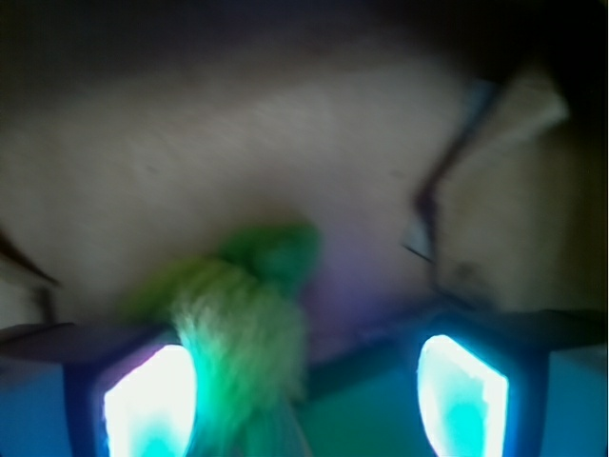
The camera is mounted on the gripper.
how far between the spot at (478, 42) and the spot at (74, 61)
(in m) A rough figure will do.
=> 0.10 metres
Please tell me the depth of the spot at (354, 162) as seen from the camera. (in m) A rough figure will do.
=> 0.08 metres
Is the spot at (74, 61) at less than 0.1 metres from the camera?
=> yes
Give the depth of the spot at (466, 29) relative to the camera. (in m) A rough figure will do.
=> 0.08 metres
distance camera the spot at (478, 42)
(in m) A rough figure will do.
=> 0.08 metres
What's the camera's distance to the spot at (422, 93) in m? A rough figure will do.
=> 0.08 metres
